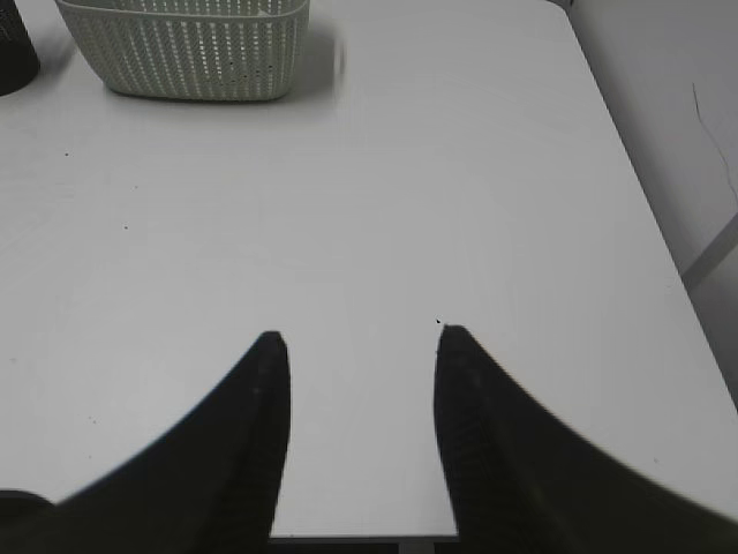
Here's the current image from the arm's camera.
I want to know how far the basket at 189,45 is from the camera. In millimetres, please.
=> ~456 millimetres
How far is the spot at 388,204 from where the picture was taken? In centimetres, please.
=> ~45.3 centimetres
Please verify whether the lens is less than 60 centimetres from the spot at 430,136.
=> Yes
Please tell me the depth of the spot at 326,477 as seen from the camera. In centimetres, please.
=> ~32.4 centimetres
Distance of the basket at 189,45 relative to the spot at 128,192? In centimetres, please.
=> ~12.7 centimetres
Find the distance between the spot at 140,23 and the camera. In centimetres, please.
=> ~43.9 centimetres
